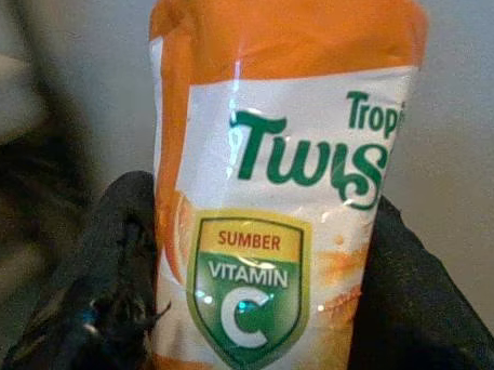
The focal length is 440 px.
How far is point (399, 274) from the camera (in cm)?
6.3
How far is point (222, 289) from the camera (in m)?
0.060
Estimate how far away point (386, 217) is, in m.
0.072
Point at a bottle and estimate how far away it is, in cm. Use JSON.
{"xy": [289, 26], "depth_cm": 5.8}
